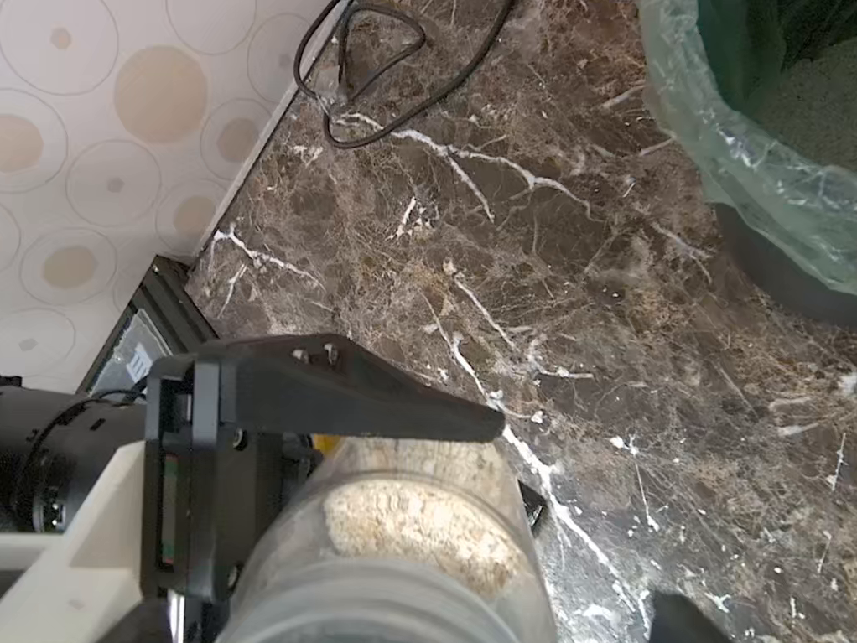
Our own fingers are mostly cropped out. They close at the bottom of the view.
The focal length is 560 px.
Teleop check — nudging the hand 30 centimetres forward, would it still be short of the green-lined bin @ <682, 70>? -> no
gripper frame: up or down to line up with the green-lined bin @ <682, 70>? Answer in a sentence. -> For pointing at the green-lined bin @ <682, 70>, the required vertical shift in the gripper's frame is up.
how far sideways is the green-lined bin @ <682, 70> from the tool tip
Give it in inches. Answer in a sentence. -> The off-center distance of the green-lined bin @ <682, 70> from the gripper centerline is 3.6 inches right.
